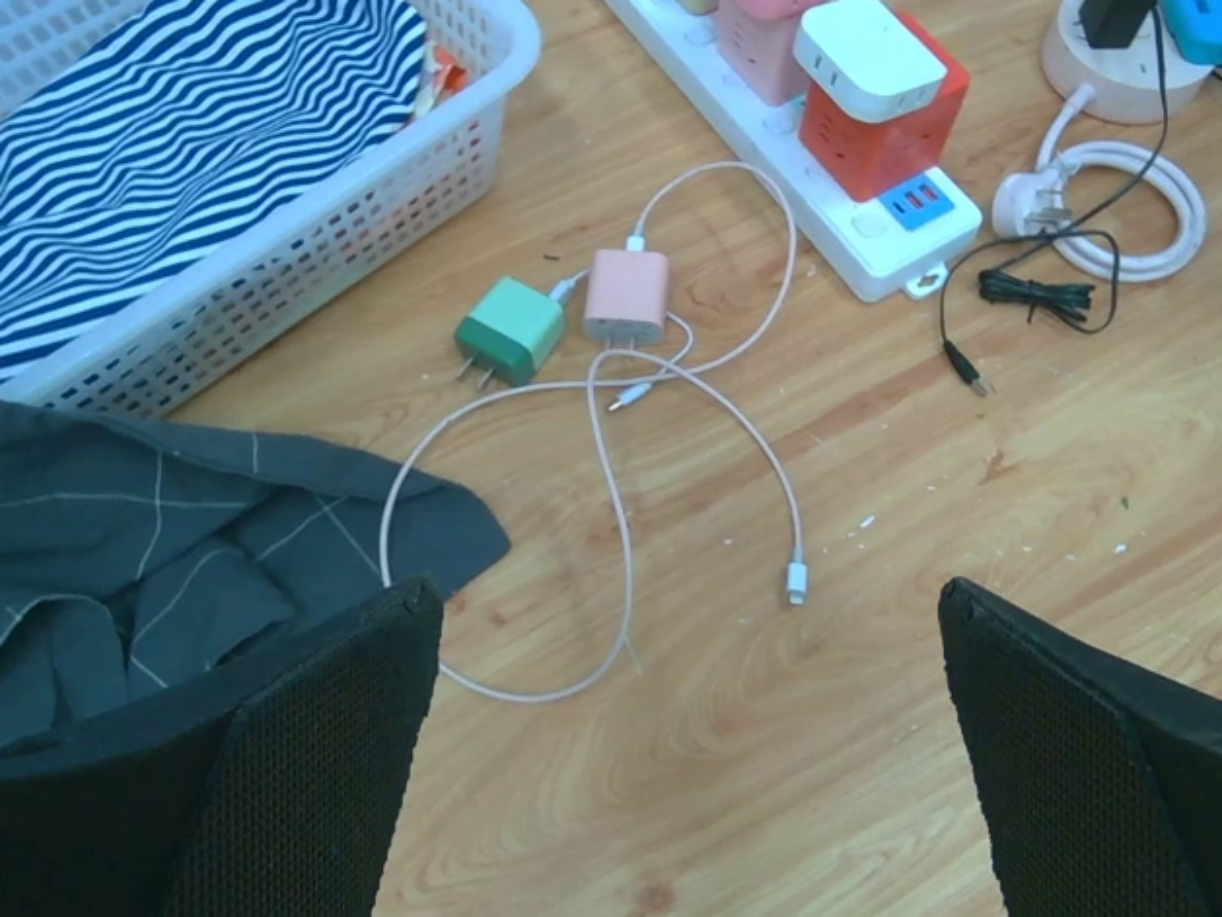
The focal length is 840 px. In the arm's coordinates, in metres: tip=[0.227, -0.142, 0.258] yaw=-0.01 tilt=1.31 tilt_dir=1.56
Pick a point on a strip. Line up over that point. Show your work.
Strip: pixel (843, 211)
Where the gripper would land: (688, 752)
Offset right in the image ≈ 0.079 m
Offset up in the image ≈ 0.278 m
Image right, in the arm's axes = (cos(yaw), sin(yaw)) = (cos(-0.01), sin(-0.01)) = (1.000, -0.010)
Image up, in the arm's axes = (-sin(yaw), cos(yaw)) = (0.010, 1.000)
Move = offset right × image right + offset up × image up = 0.079 × (1.000, -0.010) + 0.278 × (0.010, 1.000) = (0.082, 0.277) m
Target = tip + move = (0.227, -0.142) + (0.082, 0.277) = (0.309, 0.135) m
Length of the move = √(0.082² + 0.277²) = 0.289 m
Lined up to begin with (within 0.02 m)? 0.289 ≥ 0.02, so no
